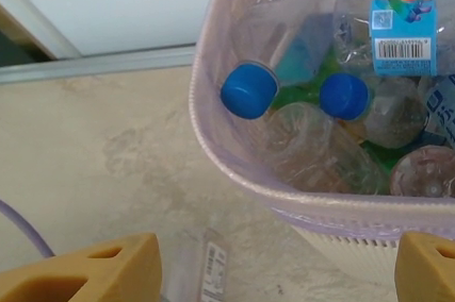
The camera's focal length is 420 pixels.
1. How far must the end effector travel sideways and vertically to aim directly at the white label strip near (211, 295)?
0.069 m to the left; 0.299 m down
2. Determine if the end effector, advanced 0.5 m along its pointing direction, would still be short of the white label strip near (211, 295).
no
